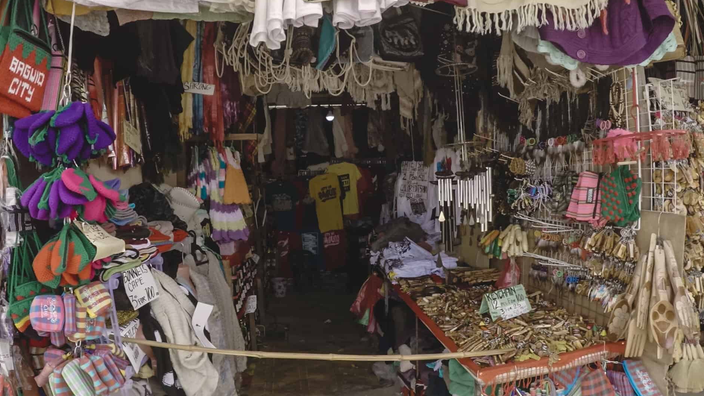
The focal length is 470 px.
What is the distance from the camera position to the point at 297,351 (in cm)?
587

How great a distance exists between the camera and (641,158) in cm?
271

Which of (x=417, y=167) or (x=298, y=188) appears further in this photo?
(x=298, y=188)

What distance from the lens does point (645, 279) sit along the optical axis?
263 centimetres

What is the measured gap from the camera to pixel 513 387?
2741 millimetres

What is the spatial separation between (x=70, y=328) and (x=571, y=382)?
9.18 ft

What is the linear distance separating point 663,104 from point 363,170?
5.39 meters

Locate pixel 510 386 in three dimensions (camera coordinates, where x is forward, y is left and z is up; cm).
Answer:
(278, -94, -112)

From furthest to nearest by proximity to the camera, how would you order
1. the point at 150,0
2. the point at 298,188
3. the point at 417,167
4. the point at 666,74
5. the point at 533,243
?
the point at 298,188 > the point at 417,167 > the point at 533,243 > the point at 666,74 > the point at 150,0

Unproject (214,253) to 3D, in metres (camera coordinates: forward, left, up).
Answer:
(4.05, 1.20, -0.49)

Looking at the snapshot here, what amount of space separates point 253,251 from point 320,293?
263cm

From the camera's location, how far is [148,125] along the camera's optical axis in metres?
3.41

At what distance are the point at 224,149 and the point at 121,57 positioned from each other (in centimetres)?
177

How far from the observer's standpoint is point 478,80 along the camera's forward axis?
158 inches

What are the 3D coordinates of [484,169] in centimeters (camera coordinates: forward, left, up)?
(353, -100, 22)

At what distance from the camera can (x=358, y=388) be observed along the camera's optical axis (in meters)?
4.87

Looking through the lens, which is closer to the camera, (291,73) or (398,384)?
(291,73)

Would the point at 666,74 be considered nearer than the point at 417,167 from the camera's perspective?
Yes

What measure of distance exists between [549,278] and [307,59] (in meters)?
2.48

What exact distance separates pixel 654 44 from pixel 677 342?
161 centimetres

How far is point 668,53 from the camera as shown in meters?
2.67

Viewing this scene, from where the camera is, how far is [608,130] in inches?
115

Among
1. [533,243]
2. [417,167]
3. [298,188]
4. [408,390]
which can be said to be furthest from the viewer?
[298,188]
